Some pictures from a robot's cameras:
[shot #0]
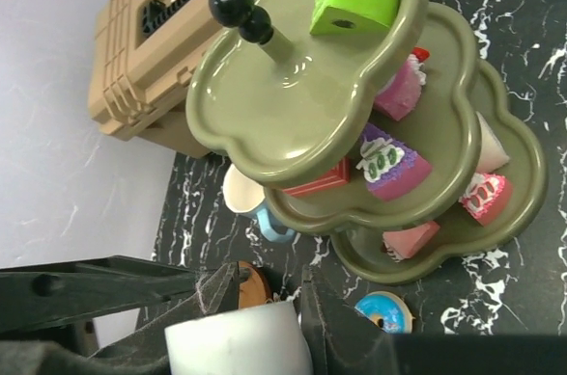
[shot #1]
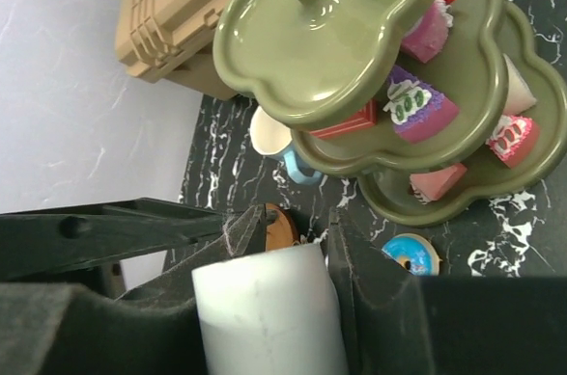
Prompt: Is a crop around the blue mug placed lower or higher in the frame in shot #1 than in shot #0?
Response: higher

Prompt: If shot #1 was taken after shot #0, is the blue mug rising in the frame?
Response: yes

